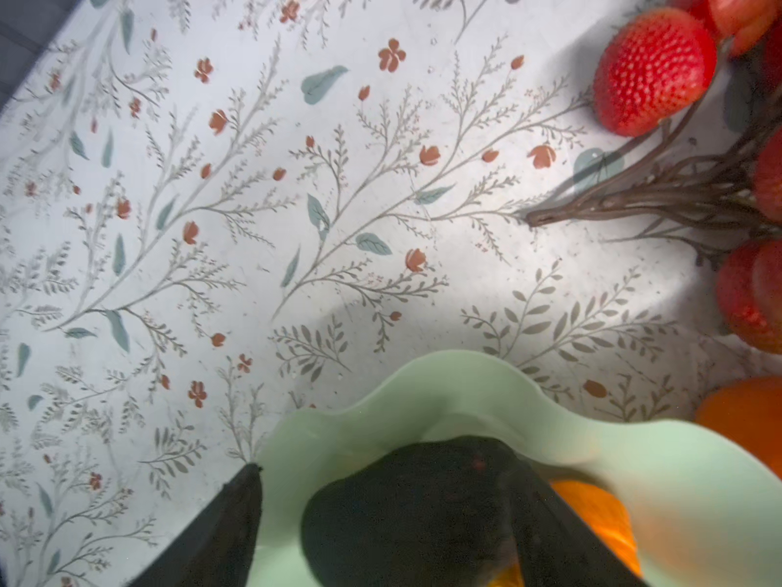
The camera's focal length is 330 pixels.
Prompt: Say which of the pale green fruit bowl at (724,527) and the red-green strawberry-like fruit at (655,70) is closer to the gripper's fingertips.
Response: pale green fruit bowl

